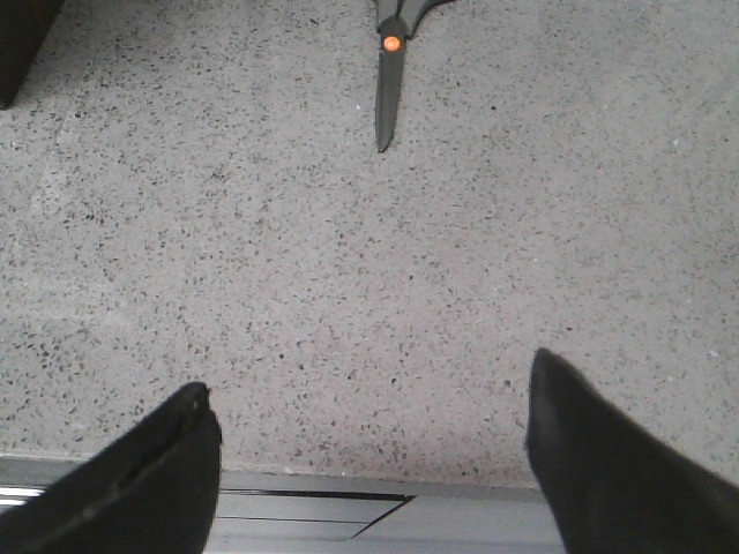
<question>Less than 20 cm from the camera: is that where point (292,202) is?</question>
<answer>No</answer>
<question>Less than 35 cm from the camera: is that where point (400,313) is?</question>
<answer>Yes</answer>
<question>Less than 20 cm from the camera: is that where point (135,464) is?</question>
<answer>Yes</answer>
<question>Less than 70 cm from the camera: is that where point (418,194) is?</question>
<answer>Yes</answer>
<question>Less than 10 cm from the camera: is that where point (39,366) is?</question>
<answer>No</answer>
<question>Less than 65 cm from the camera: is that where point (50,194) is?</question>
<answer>Yes</answer>
